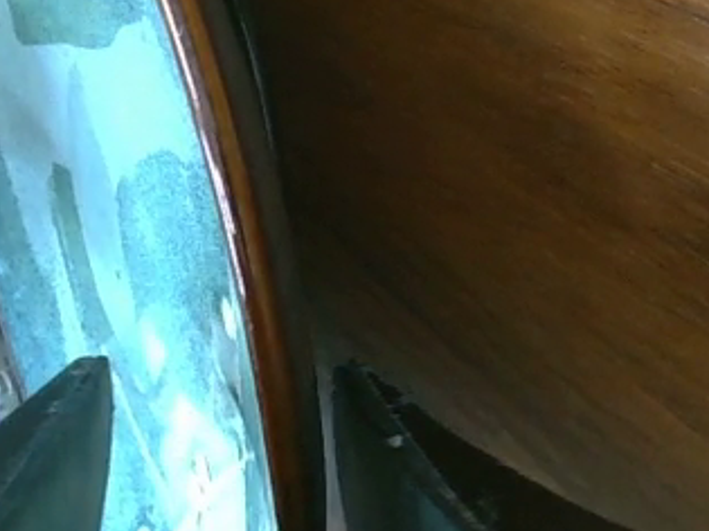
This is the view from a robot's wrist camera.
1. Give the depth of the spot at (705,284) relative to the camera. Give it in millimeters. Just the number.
111
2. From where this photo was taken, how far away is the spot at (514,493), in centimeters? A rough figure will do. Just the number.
9
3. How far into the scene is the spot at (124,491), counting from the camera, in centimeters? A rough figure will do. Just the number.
22
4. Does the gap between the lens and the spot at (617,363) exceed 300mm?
No
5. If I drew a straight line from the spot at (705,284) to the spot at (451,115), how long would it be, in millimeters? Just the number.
43
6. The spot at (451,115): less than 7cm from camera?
No
